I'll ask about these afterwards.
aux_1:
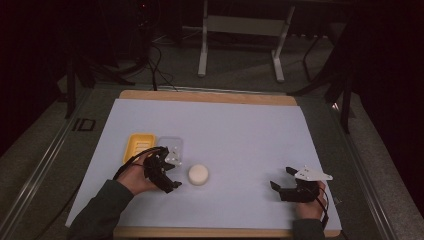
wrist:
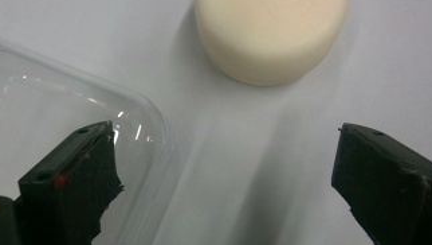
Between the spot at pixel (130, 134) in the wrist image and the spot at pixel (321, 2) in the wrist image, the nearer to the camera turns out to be the spot at pixel (321, 2) in the wrist image.
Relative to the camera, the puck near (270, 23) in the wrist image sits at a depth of 0.118 m.
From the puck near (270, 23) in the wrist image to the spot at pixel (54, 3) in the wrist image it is 0.133 m.
